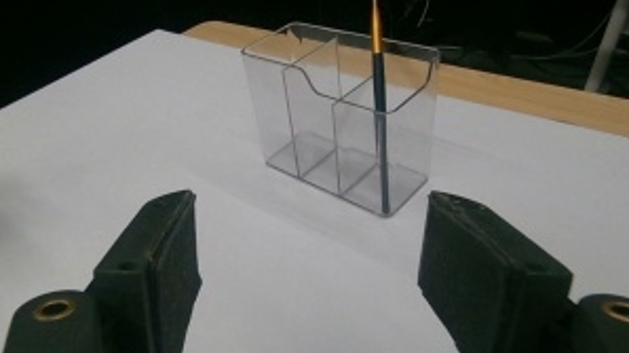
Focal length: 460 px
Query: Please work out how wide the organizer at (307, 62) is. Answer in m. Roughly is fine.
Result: approximately 0.13 m
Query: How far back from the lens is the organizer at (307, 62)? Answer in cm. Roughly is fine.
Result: approximately 32 cm
